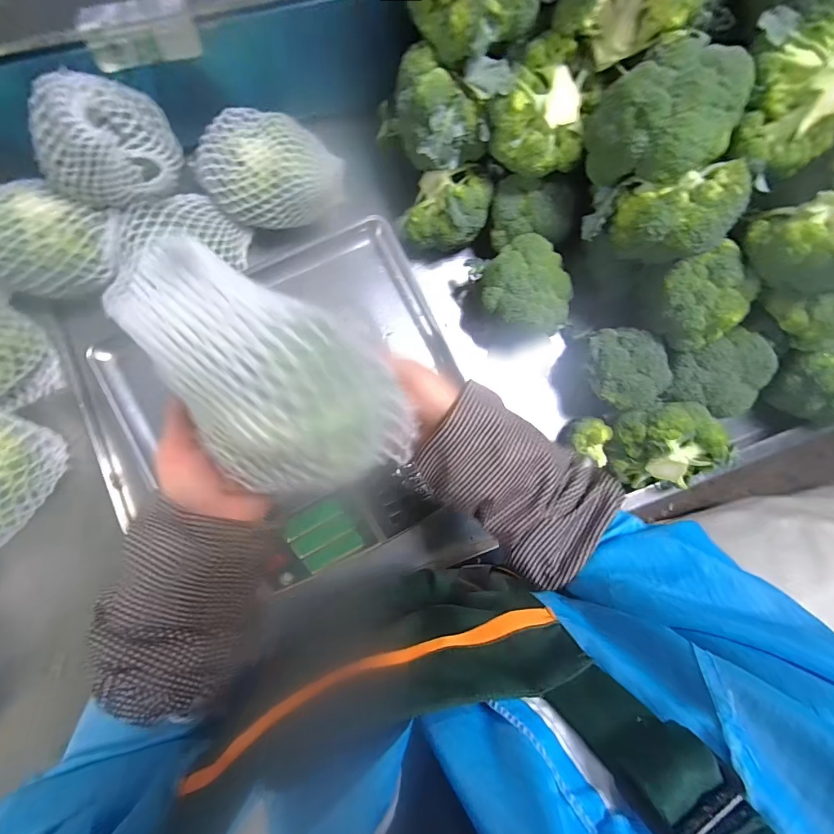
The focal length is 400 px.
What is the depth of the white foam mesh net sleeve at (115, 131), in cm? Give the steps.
Edge pixels: (31, 141), (179, 141)
Physical span ≈ 14.9 cm
Span in pixels = 179 - 31 = 148 px
Distance = focal length · physical span / span in pixels = 400 · 14.9 / 148 = 40.3 cm
